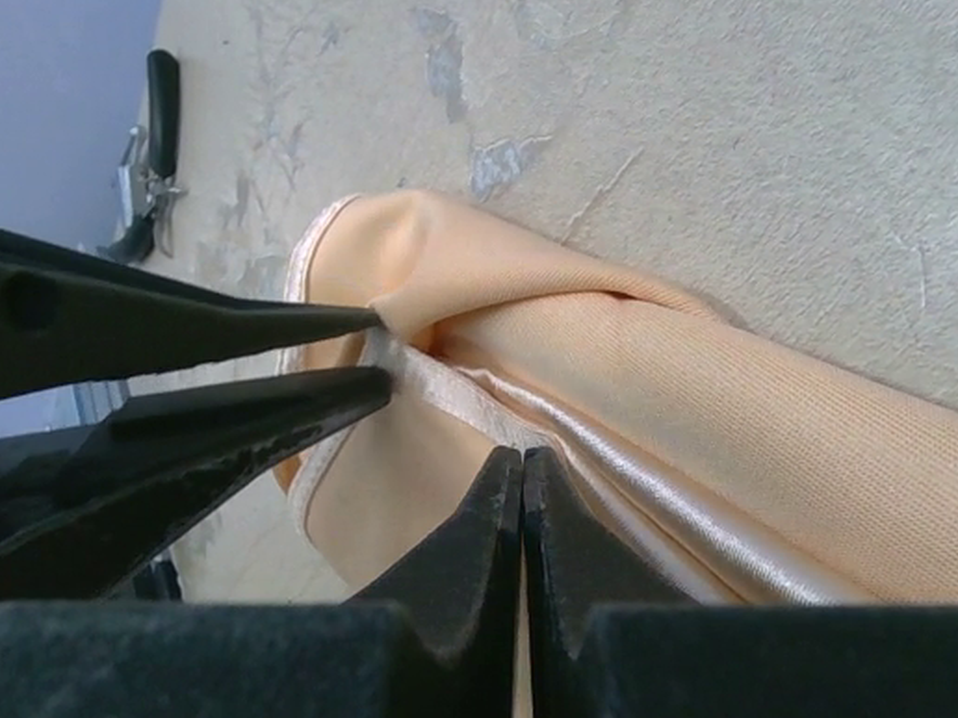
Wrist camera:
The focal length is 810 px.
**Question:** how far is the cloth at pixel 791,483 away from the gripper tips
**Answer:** about 5.4 centimeters

